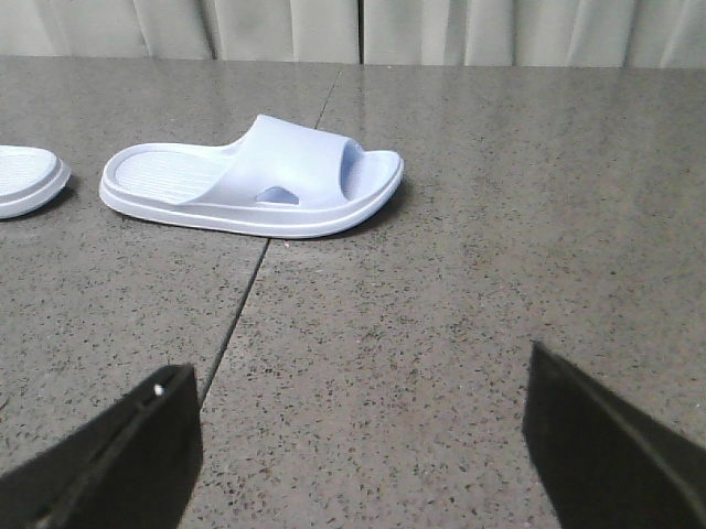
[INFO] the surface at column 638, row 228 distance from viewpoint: 40.0 centimeters
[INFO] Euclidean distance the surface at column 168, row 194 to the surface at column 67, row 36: 49.1 centimeters
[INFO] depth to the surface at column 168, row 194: 40.8 centimeters
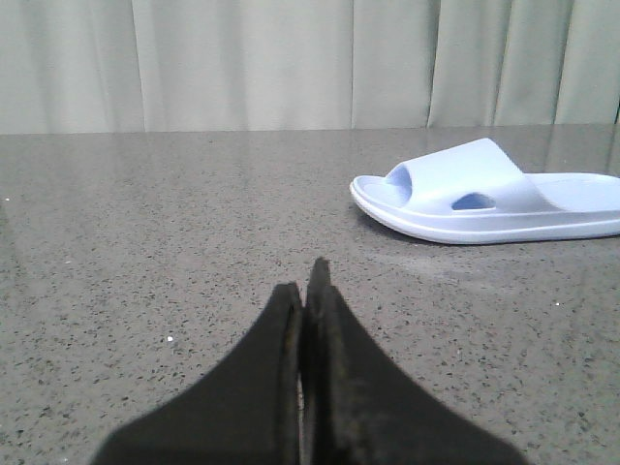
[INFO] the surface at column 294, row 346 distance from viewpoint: 9.9 centimeters
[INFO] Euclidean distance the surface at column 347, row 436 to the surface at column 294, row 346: 3.8 centimeters
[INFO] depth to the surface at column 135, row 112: 72.7 centimeters
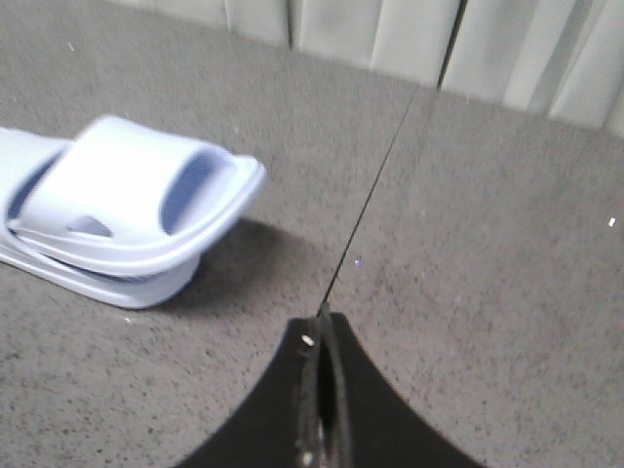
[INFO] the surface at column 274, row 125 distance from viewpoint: 51.5 centimeters
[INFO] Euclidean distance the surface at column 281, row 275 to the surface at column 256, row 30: 41.0 centimeters
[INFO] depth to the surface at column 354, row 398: 7.8 centimeters
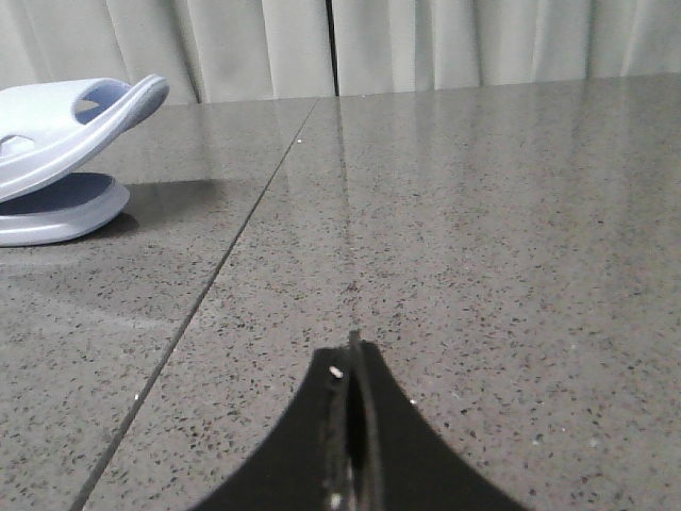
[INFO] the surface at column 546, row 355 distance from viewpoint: 22.9 centimeters
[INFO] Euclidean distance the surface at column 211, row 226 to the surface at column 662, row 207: 30.4 centimeters
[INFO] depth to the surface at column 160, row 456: 20.0 centimeters
